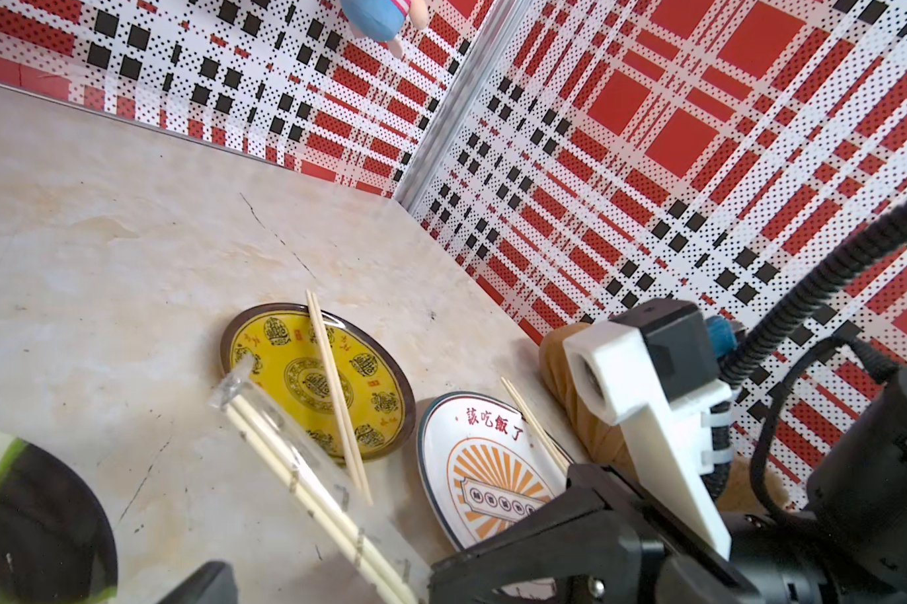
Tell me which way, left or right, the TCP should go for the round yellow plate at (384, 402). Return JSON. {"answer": "left"}
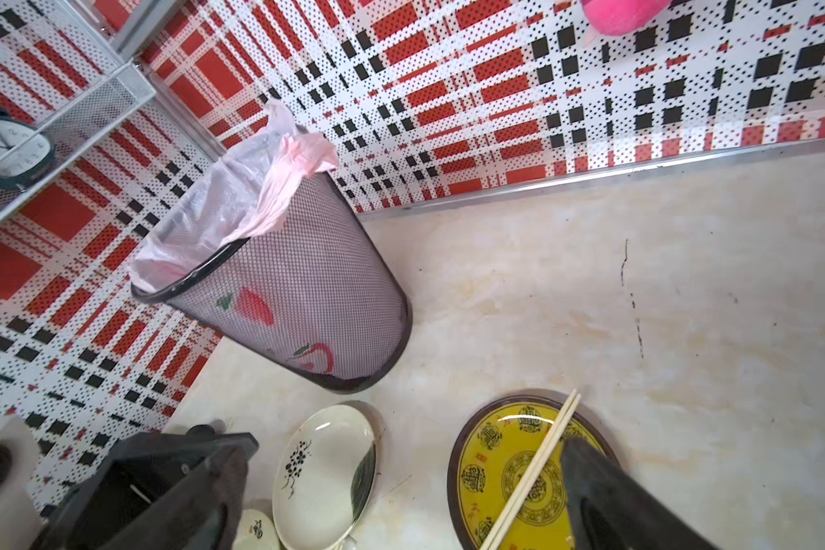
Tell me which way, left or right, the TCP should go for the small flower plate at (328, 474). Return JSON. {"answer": "left"}
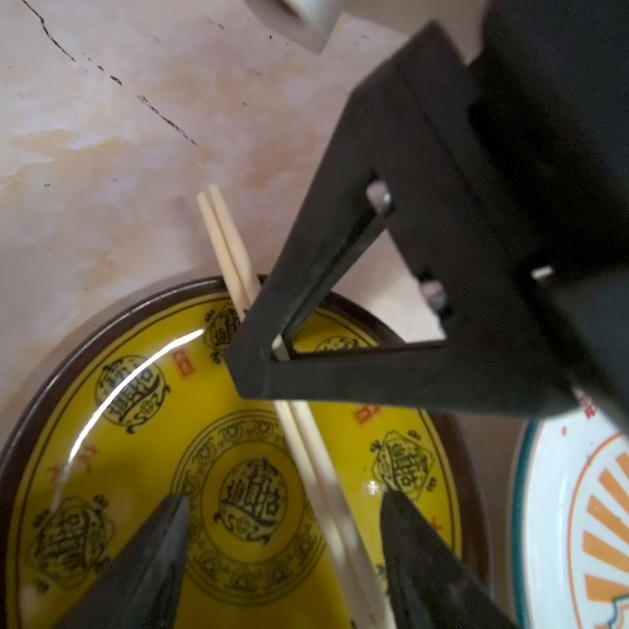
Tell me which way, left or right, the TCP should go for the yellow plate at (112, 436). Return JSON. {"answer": "left"}
